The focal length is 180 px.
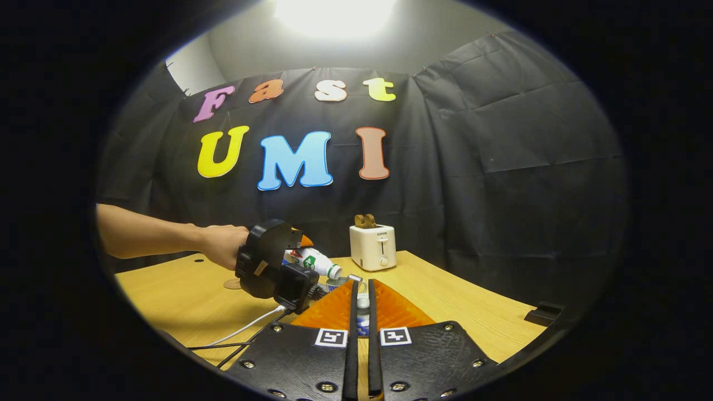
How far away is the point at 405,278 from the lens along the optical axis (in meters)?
0.474

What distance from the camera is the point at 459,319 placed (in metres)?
0.219

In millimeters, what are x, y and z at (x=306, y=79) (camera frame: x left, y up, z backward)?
(342, 936, -850)

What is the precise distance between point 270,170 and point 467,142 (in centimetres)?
90.4

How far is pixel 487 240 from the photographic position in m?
0.515

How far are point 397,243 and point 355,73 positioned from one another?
1282 millimetres

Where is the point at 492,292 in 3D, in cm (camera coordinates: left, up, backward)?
(-31.7, -23.5, -27.8)

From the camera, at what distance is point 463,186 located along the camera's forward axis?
0.637 meters

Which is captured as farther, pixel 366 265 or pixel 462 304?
pixel 366 265

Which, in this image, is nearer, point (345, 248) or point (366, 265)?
point (366, 265)

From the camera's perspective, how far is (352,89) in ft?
2.937

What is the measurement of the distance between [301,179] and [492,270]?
0.909 metres

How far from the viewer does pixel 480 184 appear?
1.857ft

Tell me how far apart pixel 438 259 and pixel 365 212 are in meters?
0.420

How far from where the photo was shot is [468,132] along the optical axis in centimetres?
61.2

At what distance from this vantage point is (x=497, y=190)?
498 millimetres

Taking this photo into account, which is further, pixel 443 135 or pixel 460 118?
pixel 443 135
